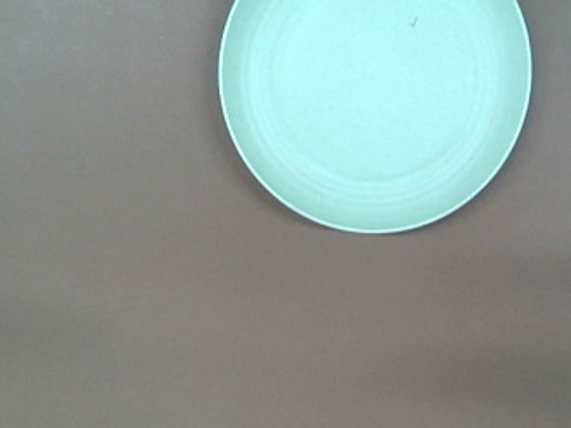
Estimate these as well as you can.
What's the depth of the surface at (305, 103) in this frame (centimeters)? 51.8 centimeters
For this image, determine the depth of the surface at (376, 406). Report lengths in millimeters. 558 millimeters
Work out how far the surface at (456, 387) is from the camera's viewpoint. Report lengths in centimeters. 55.0 centimeters
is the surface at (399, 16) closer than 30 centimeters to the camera nope
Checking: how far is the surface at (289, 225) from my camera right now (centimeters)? 53.8 centimeters
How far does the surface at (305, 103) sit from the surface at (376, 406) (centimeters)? 25.7 centimeters
